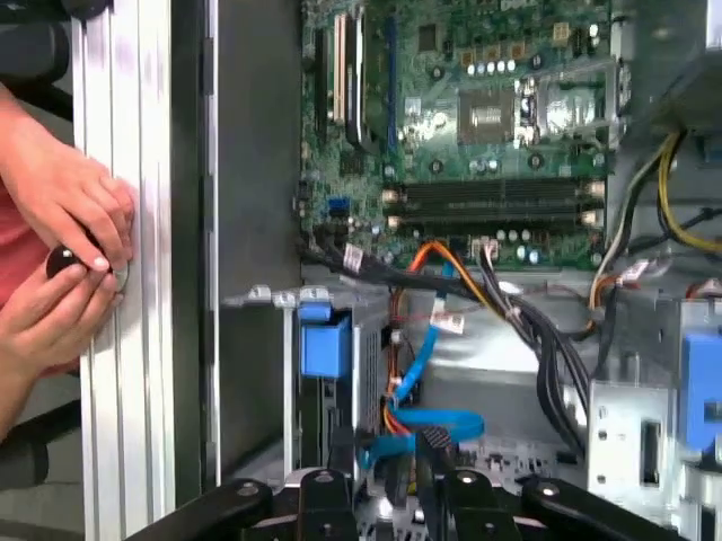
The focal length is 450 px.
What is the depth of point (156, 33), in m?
0.466
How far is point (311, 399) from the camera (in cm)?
25.2
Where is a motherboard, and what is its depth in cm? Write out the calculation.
Position in the image: (459, 117)
Edges: (302, 134), (612, 134)
Apparent size = 612 - 302 = 310 px
Real size ≈ 24.3 cm
Distance = focal length × real size / apparent size = 450 × 24.3 / 310 = 35.3 cm
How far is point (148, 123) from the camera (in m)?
0.473
